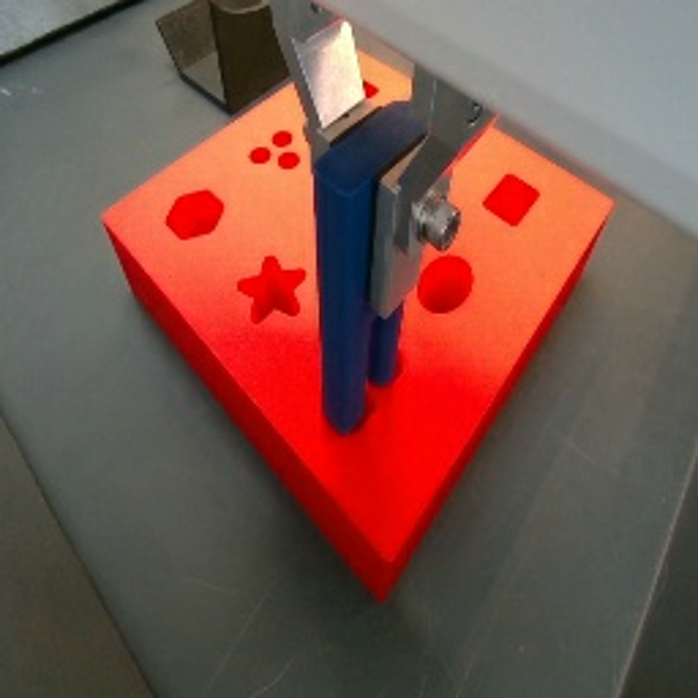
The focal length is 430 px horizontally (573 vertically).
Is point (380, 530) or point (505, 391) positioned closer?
point (380, 530)

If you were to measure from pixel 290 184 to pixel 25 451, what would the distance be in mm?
195

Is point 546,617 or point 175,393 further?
point 175,393

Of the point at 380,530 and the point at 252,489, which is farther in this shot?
the point at 252,489

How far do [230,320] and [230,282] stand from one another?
0.067ft

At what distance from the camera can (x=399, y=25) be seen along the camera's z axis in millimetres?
76

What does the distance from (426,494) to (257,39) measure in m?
0.350

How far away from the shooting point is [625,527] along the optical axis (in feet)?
0.728

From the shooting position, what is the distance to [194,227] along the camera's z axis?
0.278 meters

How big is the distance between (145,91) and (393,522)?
40.9 cm

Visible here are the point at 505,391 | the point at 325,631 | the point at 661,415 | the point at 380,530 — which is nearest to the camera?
the point at 380,530

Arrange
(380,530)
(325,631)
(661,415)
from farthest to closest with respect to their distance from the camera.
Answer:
(661,415), (325,631), (380,530)

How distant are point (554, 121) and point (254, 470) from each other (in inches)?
8.02

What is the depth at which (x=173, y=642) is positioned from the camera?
0.647 ft

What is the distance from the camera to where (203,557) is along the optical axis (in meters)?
0.215

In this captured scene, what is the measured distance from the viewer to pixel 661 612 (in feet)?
0.653

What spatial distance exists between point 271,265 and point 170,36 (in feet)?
0.952

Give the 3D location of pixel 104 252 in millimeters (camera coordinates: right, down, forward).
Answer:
(-175, -56, 315)

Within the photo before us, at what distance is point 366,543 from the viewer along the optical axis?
6.84 inches

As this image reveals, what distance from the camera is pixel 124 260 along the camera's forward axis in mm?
268

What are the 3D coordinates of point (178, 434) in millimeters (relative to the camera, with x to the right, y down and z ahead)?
(-94, 36, 247)

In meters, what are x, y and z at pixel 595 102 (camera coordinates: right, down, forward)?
(0.037, -0.027, 0.061)

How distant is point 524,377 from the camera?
26.5 cm
